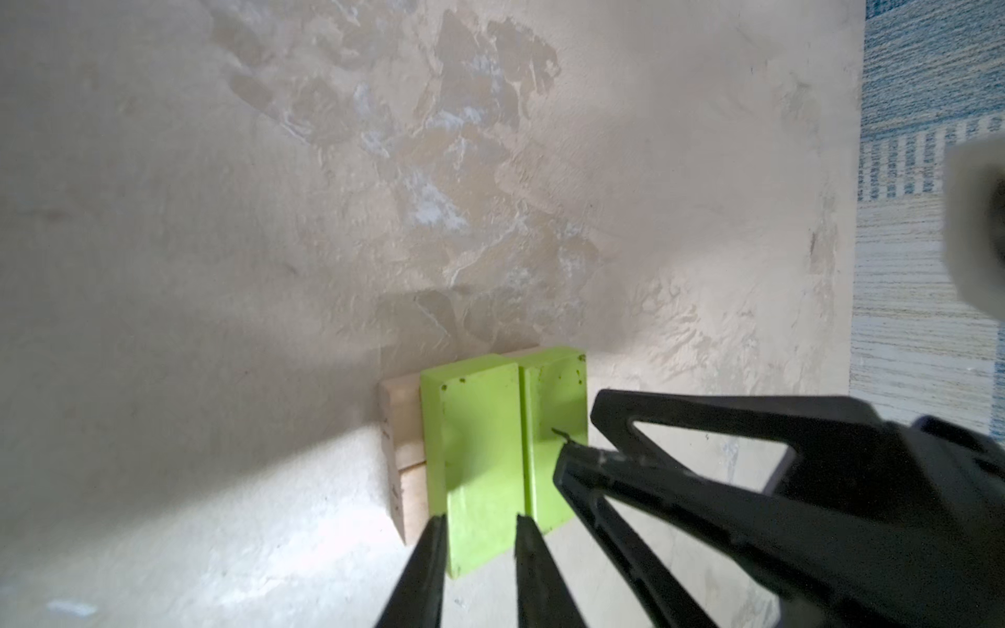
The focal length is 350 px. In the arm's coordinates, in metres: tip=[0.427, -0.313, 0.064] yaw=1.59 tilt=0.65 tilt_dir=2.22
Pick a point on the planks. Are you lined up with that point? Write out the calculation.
Planks: pixel (400, 435)
Going straight down, the gripper lands at: (452, 478)
Error right in the picture ≈ -0.011 m
Error up in the picture ≈ 0.009 m
Picture right, in the arm's axes = (cos(yaw), sin(yaw)) = (cos(1.59), sin(1.59)) = (-0.019, 1.000)
Picture up, in the arm's axes = (-sin(yaw), cos(yaw)) = (-1.000, -0.019)
Move = error right × picture right + error up × picture up = -0.011 × (-0.019, 1.000) + 0.009 × (-1.000, -0.019) = (-0.009, -0.011) m
Target = tip + move = (0.427, -0.313) + (-0.009, -0.011) = (0.418, -0.324) m
Length of the move = √((-0.009)² + (-0.011)²) = 0.014 m
Lined up (within 0.02 m)? 0.014 < 0.02, so yes
